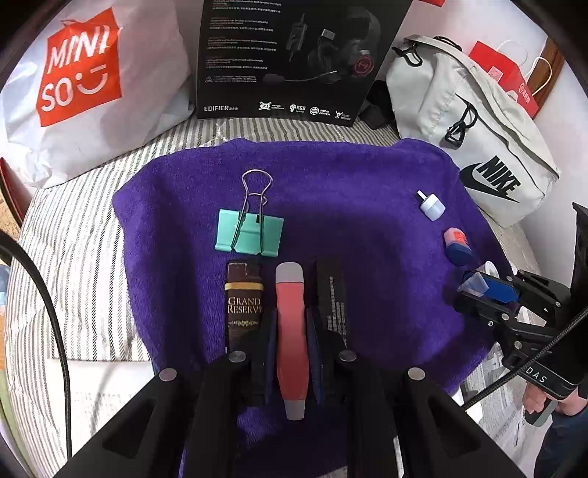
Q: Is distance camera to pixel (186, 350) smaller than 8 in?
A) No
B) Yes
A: B)
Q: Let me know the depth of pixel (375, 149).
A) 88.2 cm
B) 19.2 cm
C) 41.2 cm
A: B)
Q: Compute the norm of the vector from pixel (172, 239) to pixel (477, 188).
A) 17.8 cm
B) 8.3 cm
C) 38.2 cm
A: C)
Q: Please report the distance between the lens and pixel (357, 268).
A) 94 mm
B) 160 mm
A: B)
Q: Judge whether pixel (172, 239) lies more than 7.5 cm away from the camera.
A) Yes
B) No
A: A)
